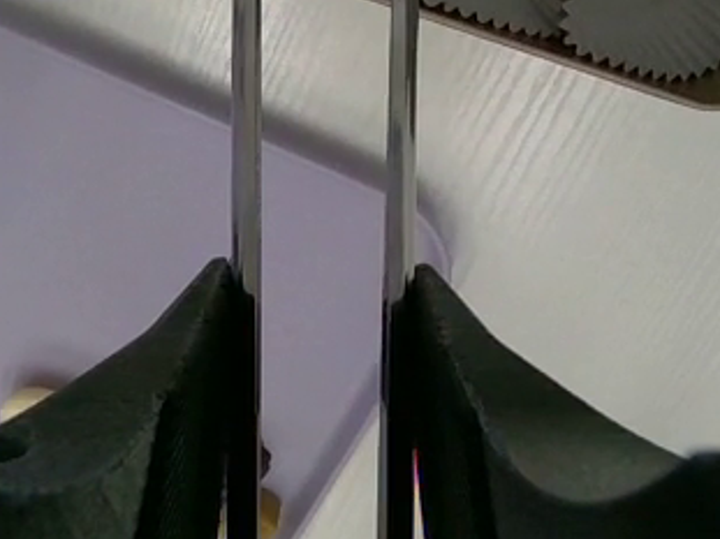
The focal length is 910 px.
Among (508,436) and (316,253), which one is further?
(316,253)

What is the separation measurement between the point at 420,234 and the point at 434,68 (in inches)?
2.31

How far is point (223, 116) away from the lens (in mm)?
294

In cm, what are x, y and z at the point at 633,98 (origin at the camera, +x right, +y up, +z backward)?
(8.9, 5.6, -29.2)

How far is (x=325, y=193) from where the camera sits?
12.13 inches

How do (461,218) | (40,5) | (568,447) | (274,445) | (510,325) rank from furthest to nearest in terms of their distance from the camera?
(274,445) > (510,325) > (461,218) > (40,5) > (568,447)

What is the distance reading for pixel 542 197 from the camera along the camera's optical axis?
31.1cm

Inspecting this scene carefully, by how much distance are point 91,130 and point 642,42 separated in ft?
0.581

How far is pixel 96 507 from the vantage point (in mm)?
51

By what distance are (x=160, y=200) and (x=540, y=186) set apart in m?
0.130

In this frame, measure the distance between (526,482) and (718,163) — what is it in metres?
0.263

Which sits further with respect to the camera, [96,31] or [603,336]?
[603,336]

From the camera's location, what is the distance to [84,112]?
293mm

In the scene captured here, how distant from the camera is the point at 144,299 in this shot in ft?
1.086

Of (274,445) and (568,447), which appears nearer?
(568,447)

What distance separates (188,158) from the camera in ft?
0.990

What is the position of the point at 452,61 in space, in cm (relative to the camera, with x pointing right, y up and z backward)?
(3.0, 6.7, -28.6)

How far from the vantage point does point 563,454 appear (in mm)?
80

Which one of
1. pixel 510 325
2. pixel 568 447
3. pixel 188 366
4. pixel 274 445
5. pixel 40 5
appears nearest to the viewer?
pixel 568 447

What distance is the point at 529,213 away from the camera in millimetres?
314

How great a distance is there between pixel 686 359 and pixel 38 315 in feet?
0.792

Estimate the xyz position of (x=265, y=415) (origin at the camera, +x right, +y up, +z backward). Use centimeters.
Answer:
(-3.7, -5.6, -35.8)

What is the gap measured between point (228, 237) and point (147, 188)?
0.033 metres
